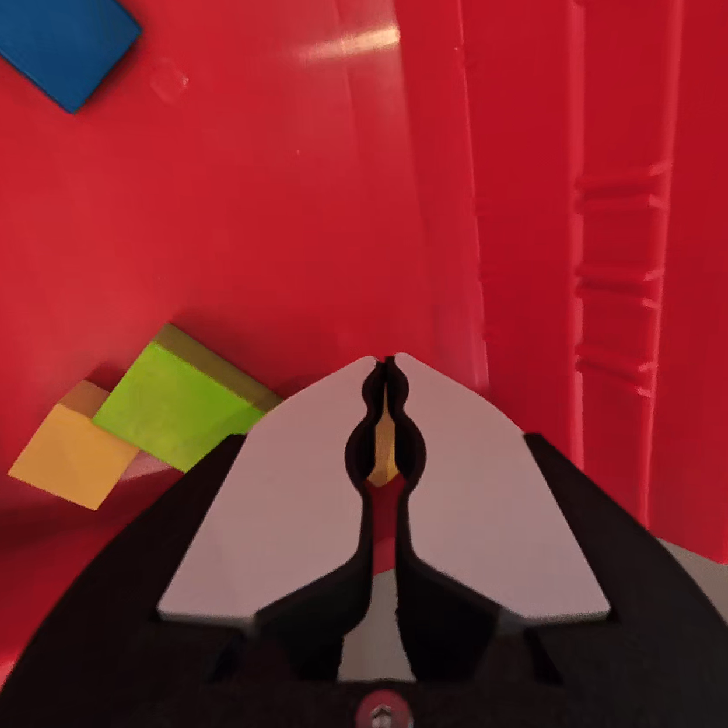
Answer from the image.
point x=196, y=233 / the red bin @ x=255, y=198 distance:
2 cm
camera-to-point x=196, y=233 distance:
15 cm
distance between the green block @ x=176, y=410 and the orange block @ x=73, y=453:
3 cm
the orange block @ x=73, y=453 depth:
14 cm
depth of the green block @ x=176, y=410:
13 cm
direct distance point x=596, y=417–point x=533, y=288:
5 cm
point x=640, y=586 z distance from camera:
6 cm
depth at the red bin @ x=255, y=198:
16 cm
